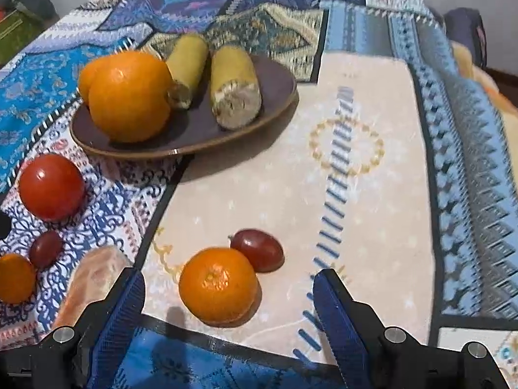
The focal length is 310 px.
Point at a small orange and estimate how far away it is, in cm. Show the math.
Position in the image: (217, 283)
Endpoints: (192, 258), (247, 313)
Size in pixels = √((247 - 192)² + (313 - 258)²) = 78 px
Actual size ≈ 3.6 cm
Depth = focal length · actual size / size in pixels = 310 · 3.6 / 78 = 14.3 cm
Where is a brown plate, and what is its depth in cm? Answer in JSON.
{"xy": [193, 130], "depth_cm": 22.0}
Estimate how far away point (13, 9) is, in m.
1.015
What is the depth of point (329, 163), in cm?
19.2
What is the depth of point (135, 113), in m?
0.180
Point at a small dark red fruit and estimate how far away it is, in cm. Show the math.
Position in the image: (264, 252)
Endpoints: (240, 230), (278, 267)
Size in pixels = √((278 - 240)² + (267 - 230)²) = 53 px
Actual size ≈ 2.8 cm
Depth = focal length · actual size / size in pixels = 310 · 2.8 / 53 = 16.4 cm
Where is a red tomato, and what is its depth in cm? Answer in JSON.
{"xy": [51, 187], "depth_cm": 17.7}
